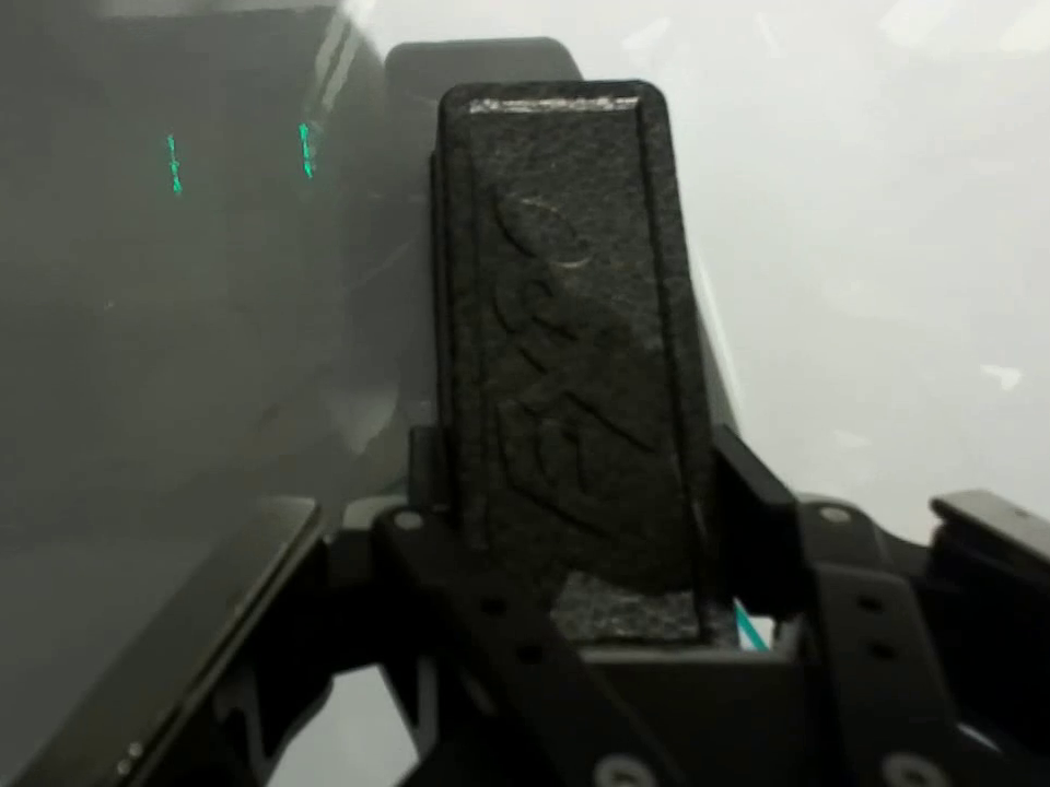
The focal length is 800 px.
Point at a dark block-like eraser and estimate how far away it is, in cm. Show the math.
Position in the image: (574, 400)
Edges: (442, 381), (700, 350)
Apparent span = sqrt((700 - 442)^2 + (381 - 350)^2) = 260 px
True span: about 5.0 cm
Distance from the camera = focal length * true span / apparent span = 800 * 5.0 / 260 = 15.4 cm
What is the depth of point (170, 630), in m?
0.096
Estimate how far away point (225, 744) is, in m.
0.082
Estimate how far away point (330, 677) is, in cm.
11.9
